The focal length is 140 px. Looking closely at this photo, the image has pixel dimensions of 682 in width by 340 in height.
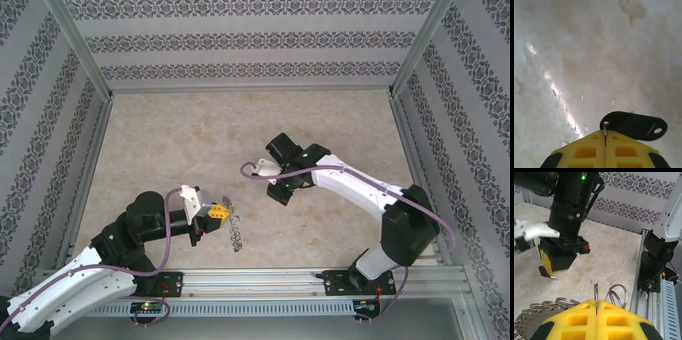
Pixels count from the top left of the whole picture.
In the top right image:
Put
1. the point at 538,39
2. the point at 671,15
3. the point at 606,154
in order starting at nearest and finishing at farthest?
the point at 606,154, the point at 671,15, the point at 538,39

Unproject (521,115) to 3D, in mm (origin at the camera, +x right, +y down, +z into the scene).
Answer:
(-115, 47, 212)

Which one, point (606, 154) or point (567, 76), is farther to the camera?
point (567, 76)

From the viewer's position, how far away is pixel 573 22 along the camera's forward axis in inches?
7.49

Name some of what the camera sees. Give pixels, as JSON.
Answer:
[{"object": "key", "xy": [633, 125]}]

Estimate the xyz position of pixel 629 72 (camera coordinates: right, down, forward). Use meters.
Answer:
(0.044, -0.016, 0.187)

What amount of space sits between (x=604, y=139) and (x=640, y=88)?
0.417 feet

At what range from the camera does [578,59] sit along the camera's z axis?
0.194m

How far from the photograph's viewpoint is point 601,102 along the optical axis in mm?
196

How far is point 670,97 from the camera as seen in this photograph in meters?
0.184

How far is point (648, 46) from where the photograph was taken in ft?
0.596

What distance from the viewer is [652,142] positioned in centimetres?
19.2

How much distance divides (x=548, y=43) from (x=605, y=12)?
0.290 feet

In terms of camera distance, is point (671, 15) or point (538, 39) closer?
point (671, 15)

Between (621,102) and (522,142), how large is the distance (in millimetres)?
163

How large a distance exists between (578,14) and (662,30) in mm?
115

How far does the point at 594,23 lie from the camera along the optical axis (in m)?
0.187

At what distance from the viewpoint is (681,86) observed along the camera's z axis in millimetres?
181
